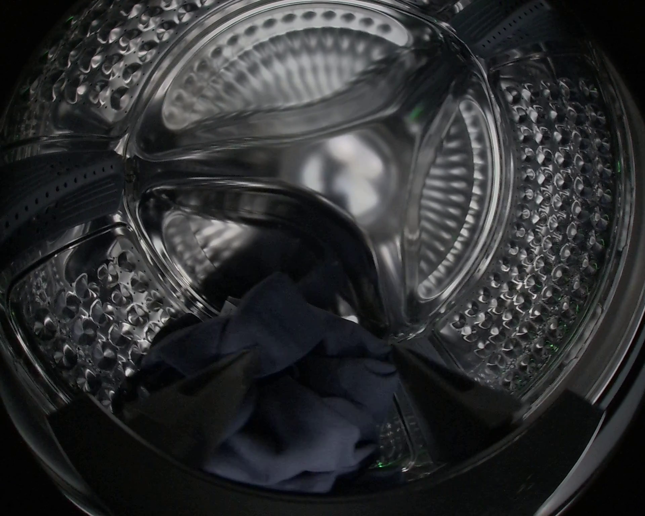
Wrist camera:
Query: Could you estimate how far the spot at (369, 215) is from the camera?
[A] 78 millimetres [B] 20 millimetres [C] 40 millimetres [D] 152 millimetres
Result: D
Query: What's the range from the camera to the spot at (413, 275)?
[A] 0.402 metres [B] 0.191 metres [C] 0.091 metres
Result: B
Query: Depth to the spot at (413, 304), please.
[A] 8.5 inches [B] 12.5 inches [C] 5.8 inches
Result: A
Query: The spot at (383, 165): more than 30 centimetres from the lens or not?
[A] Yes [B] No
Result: B
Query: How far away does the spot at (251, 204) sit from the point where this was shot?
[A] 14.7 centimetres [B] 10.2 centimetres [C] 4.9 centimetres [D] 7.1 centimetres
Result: A
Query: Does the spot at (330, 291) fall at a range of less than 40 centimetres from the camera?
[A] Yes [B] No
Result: A
